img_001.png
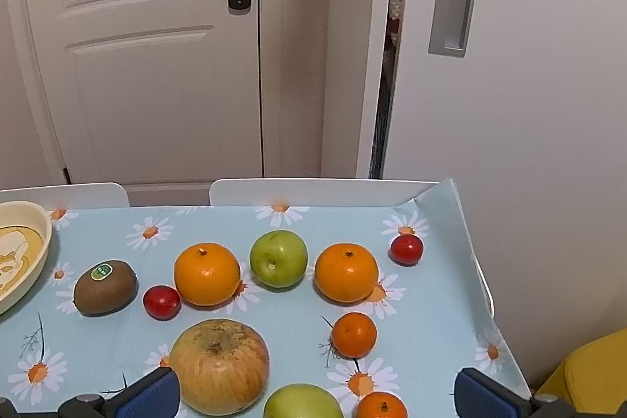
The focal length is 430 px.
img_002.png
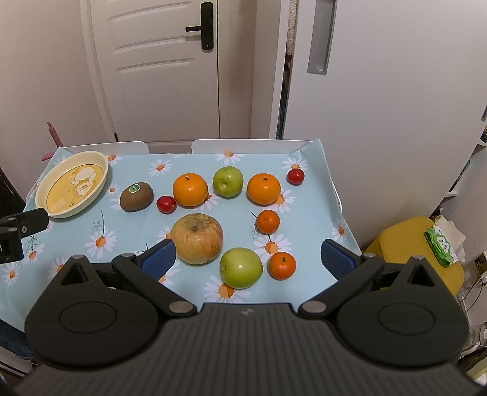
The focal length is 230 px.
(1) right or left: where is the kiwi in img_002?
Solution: left
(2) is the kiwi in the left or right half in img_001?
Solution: left
